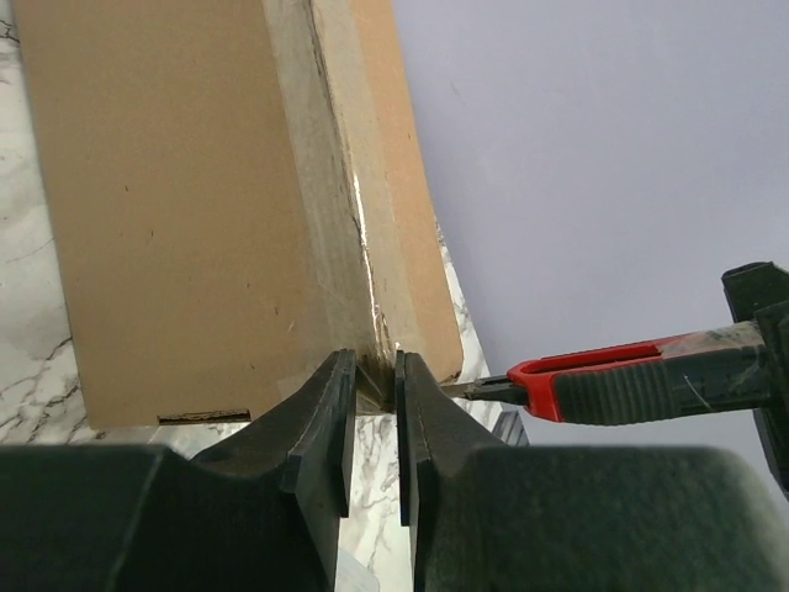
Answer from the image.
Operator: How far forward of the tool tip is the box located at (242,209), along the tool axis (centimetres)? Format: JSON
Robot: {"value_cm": 5.6}
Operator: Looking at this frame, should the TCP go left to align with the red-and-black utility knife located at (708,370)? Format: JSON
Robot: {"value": false}
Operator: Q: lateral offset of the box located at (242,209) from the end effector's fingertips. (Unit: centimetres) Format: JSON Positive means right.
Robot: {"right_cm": -4.9}
